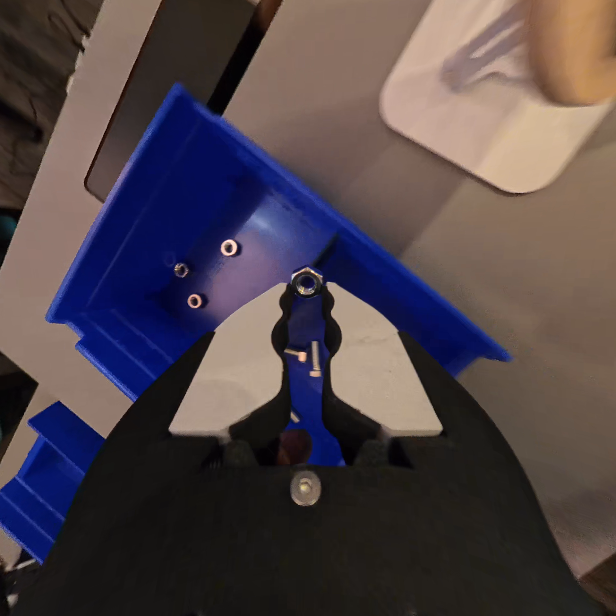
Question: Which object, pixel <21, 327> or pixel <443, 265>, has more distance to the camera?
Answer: pixel <21, 327>

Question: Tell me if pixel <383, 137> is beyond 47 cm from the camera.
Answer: no

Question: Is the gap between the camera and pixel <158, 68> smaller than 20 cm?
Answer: no

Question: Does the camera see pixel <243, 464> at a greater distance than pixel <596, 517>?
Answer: no

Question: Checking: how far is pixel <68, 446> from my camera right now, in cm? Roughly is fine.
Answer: 40 cm

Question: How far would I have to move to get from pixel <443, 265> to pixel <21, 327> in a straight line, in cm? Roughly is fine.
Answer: 54 cm

